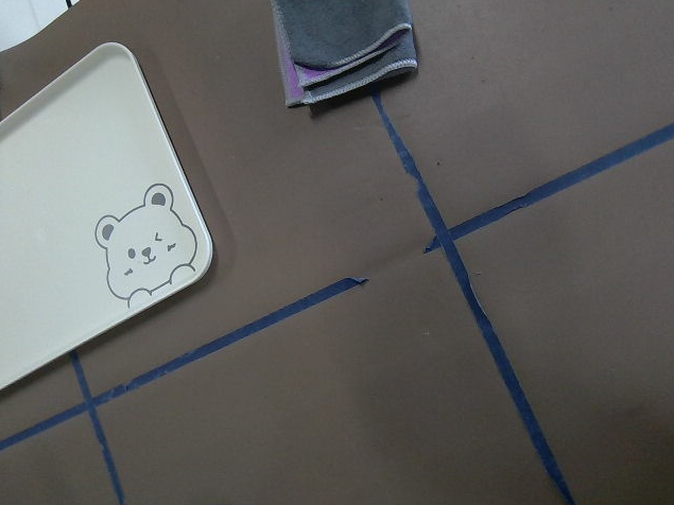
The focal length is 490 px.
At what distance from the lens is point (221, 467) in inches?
17.84

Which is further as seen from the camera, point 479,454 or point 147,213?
point 147,213

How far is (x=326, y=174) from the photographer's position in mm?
430

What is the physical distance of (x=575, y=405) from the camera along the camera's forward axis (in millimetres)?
362

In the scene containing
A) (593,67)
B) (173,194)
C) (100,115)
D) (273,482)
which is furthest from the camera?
(100,115)

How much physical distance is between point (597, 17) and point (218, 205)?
0.348 m

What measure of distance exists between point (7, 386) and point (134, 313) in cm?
19.5

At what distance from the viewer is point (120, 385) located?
492mm

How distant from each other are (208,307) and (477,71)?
1.026ft

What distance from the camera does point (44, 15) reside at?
663mm

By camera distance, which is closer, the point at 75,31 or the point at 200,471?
the point at 200,471

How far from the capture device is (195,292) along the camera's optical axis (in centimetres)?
46.8

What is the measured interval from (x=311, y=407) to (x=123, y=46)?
0.402 metres

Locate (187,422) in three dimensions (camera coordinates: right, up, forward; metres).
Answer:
(-0.142, -0.161, 0.466)

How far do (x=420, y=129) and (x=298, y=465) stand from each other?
0.306 metres

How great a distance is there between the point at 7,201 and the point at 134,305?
20.8 centimetres

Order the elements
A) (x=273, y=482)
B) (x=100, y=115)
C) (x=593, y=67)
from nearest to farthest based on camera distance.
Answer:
(x=593, y=67)
(x=273, y=482)
(x=100, y=115)

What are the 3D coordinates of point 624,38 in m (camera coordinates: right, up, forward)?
(0.212, 0.158, 0.359)

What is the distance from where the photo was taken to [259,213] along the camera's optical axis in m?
0.449

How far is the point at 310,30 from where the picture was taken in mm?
424

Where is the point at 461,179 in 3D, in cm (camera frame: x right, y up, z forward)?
(10.0, 5.8, 39.3)

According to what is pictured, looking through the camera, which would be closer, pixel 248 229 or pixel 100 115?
pixel 248 229

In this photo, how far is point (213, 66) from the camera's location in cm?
47.0
